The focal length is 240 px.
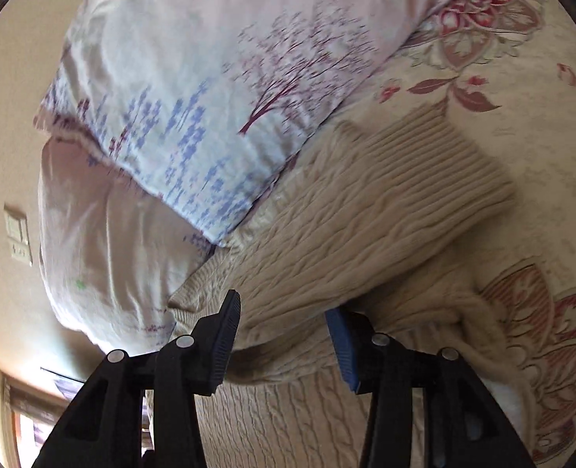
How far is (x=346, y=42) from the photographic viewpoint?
13.6 centimetres

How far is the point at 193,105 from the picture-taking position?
0.578 feet

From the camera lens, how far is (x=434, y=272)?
8.8 cm

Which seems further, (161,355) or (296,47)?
(296,47)

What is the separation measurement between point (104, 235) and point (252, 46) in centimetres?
30.2

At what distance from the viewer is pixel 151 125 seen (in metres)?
0.194

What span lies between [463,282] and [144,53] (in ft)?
0.955

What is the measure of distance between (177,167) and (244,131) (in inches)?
3.29

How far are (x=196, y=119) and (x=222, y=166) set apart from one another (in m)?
0.051

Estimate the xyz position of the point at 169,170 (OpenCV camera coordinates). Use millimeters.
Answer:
(-122, -66, 222)

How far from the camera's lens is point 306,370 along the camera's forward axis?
130 millimetres

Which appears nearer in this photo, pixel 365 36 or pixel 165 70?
pixel 365 36

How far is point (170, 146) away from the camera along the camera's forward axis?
0.204m

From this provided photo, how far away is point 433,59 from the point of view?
0.123m

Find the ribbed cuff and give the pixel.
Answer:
(440, 164)

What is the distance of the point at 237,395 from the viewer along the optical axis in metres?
0.181

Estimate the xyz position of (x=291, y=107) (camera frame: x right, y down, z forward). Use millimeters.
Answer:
(3, -102, 176)

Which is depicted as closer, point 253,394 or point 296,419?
point 296,419
